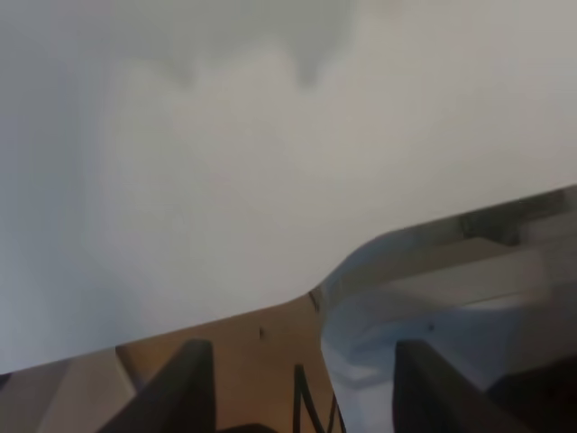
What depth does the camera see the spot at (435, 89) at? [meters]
0.237 m.

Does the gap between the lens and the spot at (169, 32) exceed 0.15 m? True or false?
True.

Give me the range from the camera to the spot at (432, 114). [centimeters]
24.2 cm.

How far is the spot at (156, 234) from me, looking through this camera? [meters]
0.268 m.

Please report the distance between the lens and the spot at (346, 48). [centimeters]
22.8 cm.

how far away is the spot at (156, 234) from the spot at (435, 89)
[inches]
5.8 in.

